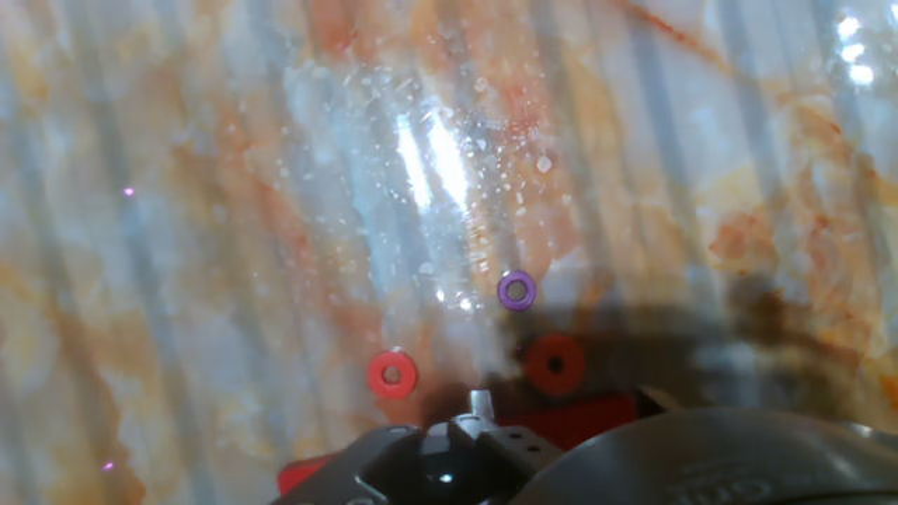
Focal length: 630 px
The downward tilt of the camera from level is 87 deg.
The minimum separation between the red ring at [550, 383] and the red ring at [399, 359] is 5.6 cm.
